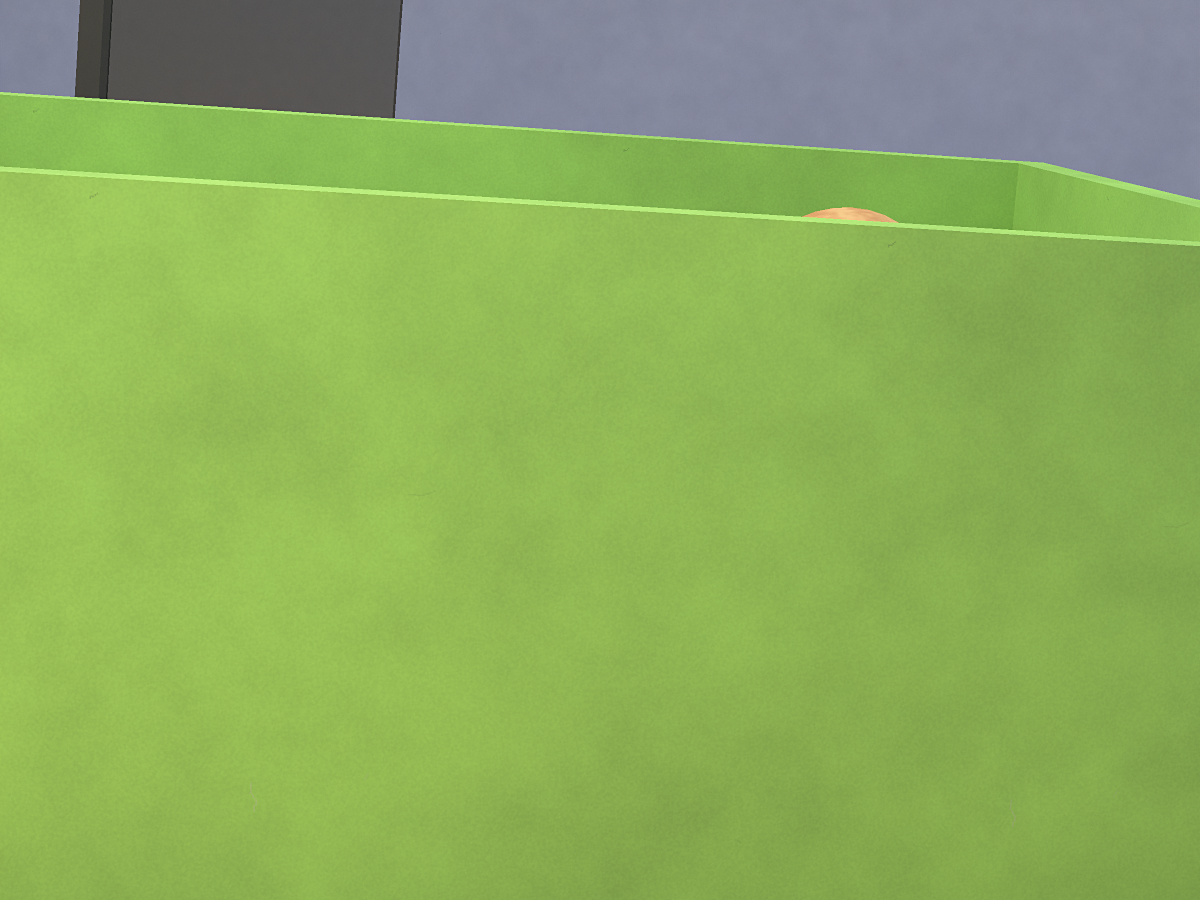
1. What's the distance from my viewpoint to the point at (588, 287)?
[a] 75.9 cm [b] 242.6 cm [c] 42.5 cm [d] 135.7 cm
a
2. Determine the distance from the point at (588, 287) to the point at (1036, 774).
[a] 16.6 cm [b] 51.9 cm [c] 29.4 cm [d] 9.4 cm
a
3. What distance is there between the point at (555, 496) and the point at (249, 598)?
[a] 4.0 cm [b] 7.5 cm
b
